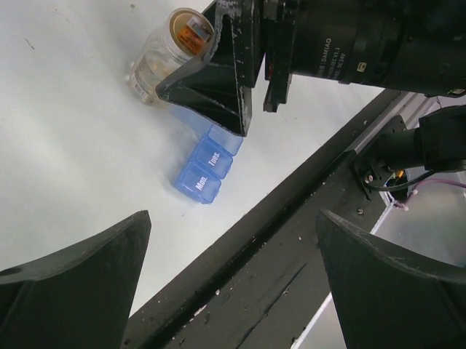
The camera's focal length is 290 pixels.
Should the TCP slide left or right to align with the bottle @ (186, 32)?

Left.

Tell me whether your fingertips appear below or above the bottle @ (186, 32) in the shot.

Below.

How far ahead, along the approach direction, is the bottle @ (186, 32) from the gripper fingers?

5.5 inches.

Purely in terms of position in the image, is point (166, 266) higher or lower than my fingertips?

Lower.

